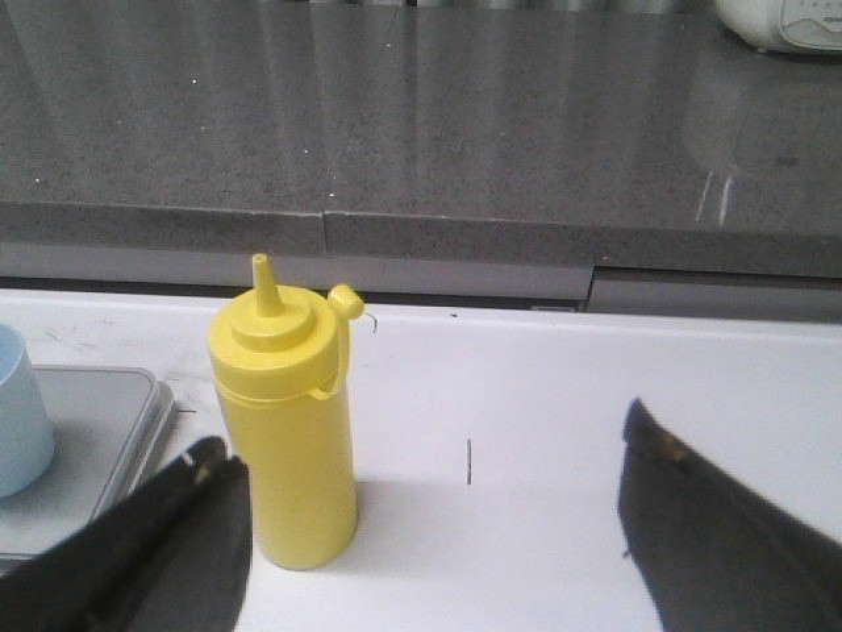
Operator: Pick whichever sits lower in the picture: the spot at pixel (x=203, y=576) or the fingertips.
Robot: The spot at pixel (x=203, y=576) is lower in the picture.
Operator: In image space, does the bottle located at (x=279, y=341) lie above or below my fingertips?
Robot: In the image, the bottle located at (x=279, y=341) is above the fingertips.
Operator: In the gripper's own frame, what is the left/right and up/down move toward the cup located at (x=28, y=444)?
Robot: Go 218 millimeters to the left and 129 millimeters down.
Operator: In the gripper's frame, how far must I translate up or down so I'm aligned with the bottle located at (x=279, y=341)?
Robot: It's 45 millimeters down.
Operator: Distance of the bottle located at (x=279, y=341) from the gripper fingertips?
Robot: 178 millimeters in a straight line.
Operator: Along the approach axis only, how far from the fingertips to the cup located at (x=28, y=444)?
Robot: 210 millimeters more.
